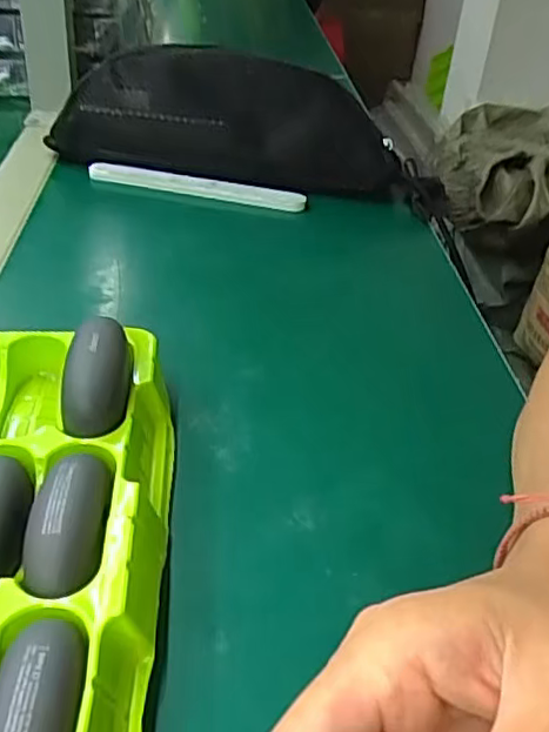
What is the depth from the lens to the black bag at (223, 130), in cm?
60.0
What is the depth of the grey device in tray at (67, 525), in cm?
25.9
